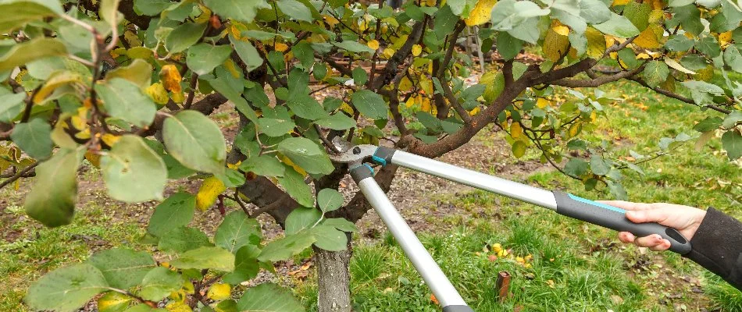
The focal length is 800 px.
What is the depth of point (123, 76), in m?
0.731
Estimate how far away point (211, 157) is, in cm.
75.1
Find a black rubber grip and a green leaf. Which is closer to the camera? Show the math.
Black rubber grip: at (616, 220), depth: about 120.4 cm
Green leaf: at (55, 189), depth: about 70.4 cm
Compare the depths: 70.4 < 120.4
Closer to the camera: green leaf
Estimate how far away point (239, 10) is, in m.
0.803
